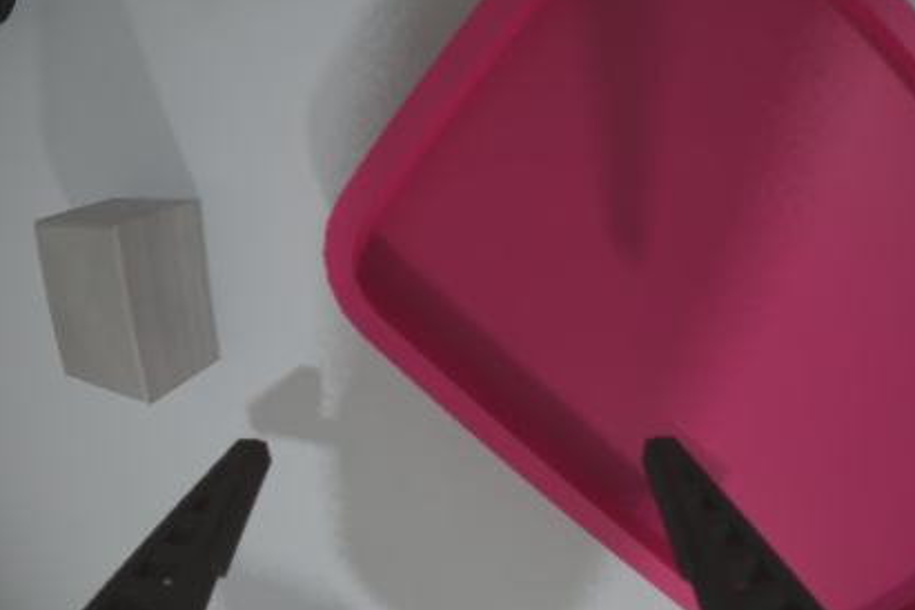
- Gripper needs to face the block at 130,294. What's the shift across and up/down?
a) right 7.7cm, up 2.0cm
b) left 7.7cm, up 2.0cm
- b
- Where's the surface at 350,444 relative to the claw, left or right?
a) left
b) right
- a
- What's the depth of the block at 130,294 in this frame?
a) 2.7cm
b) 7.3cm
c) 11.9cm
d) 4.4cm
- c
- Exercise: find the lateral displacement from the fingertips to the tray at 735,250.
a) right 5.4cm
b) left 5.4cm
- a
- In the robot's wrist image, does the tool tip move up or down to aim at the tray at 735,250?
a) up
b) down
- a
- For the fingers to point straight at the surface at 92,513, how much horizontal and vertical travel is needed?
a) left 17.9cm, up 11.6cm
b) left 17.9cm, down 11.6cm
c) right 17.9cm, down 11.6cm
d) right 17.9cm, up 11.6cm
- b
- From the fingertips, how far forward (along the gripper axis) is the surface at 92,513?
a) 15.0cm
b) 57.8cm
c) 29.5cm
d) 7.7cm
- d
